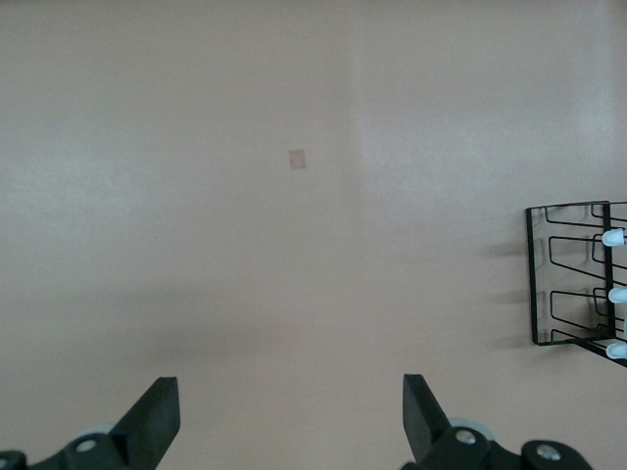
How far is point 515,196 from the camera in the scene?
1.986 feet

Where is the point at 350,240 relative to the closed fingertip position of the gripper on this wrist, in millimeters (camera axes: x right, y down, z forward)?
(64, -60, 438)

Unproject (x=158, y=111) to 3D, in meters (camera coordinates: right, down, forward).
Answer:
(-0.244, -0.197, 0.581)

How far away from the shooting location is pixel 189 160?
587 millimetres

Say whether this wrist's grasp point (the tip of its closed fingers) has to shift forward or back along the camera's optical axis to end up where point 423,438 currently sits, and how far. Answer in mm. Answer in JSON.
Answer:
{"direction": "back", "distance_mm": 44}

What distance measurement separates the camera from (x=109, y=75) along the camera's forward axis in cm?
57.6

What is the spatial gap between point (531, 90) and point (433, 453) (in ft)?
2.150

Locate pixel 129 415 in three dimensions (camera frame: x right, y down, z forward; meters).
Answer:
(-0.059, 0.056, 0.119)

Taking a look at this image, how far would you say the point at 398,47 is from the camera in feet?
1.923

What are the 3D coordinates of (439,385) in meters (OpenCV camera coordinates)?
(0.201, 0.240, 0.620)

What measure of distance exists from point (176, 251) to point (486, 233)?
49.3 centimetres

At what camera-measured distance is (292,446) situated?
619 mm

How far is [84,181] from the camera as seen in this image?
1.919ft

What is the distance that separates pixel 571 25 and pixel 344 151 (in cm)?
40.8

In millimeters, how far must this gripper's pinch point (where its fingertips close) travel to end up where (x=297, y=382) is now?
480

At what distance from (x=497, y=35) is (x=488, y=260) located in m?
0.355

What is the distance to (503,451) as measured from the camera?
0.107 meters

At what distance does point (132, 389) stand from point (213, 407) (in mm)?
132

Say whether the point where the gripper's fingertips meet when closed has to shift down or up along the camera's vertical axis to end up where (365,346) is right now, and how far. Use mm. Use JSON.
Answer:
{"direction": "down", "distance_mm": 110}

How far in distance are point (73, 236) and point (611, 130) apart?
2.853 feet

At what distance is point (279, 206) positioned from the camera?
1.954 feet

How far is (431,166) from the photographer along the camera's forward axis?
599mm
